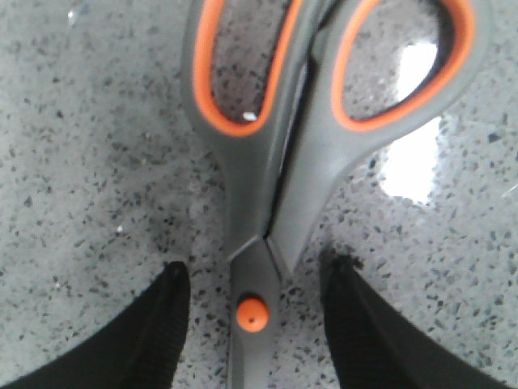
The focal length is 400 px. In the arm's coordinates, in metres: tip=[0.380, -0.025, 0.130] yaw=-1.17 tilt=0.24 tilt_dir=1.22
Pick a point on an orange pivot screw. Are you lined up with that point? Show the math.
Orange pivot screw: pixel (252, 313)
Spot straight below the gripper: (262, 280)
Offset right in the image ≈ -0.002 m
Offset up in the image ≈ -0.010 m
Image right, in the arm's axes = (cos(yaw), sin(yaw)) = (cos(-1.17), sin(-1.17)) = (0.390, -0.921)
Image up, in the arm's axes = (-sin(yaw), cos(yaw)) = (0.921, 0.390)
Move = offset right × image right + offset up × image up = -0.002 × (0.390, -0.921) + (-0.010) × (0.921, 0.390) = (-0.010, -0.002) m
New position = tip + move = (0.380, -0.025) + (-0.010, -0.002) = (0.370, -0.027) m
Length of the move = √((-0.010)² + (-0.002)²) = 0.010 m
Lined up (within 0.02 m)? 0.010 < 0.02, so yes
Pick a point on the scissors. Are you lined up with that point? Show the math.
Scissors: pixel (275, 162)
Spot straight below the gripper: (262, 280)
Offset right in the image ≈ 0.002 m
Offset up in the image ≈ 0.037 m
Image right, in the arm's axes = (cos(yaw), sin(yaw)) = (cos(-1.17), sin(-1.17)) = (0.390, -0.921)
Image up, in the arm's axes = (-sin(yaw), cos(yaw)) = (0.921, 0.390)
Move = offset right × image right + offset up × image up = 0.002 × (0.390, -0.921) + 0.037 × (0.921, 0.390) = (0.035, 0.013) m
New position = tip + move = (0.380, -0.025) + (0.035, 0.013) = (0.415, -0.012) m
Length of the move = √(0.035² + 0.013²) = 0.037 m
Lined up (within 0.02 m)? 0.037 ≥ 0.02, so no
